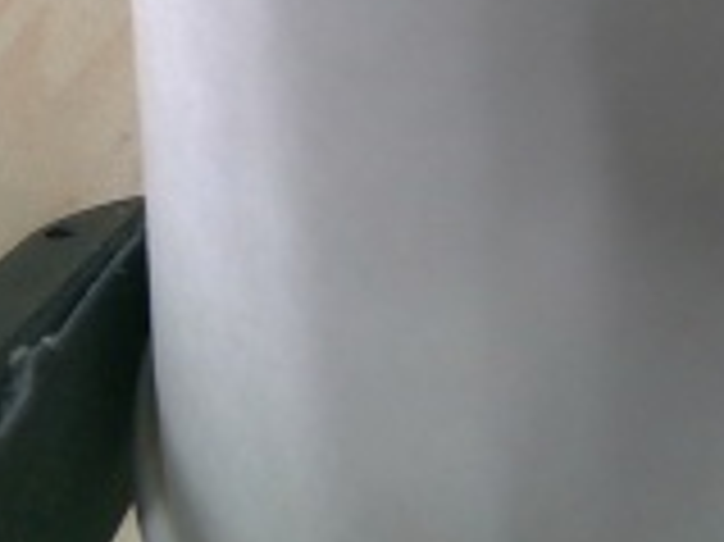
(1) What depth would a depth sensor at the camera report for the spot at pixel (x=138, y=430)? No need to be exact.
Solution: 9 centimeters.
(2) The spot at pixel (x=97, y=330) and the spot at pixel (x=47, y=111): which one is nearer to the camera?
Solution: The spot at pixel (x=97, y=330).
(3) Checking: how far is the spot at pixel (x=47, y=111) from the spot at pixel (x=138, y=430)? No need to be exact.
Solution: 13 centimeters.
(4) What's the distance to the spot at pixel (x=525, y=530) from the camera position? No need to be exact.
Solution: 6 centimeters.
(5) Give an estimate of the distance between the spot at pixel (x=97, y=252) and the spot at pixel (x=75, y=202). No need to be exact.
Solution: 12 centimeters.
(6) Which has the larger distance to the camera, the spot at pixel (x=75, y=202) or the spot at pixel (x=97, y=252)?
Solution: The spot at pixel (x=75, y=202).
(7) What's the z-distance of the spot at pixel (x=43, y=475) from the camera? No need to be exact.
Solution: 7 centimeters.
